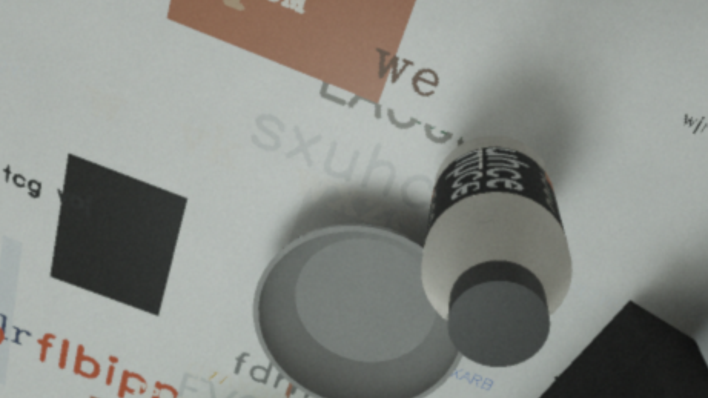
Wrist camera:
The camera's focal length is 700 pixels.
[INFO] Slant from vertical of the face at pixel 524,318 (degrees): 90
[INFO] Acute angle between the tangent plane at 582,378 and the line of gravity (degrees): 0
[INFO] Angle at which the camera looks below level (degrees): 66
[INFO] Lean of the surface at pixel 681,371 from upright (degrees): 0
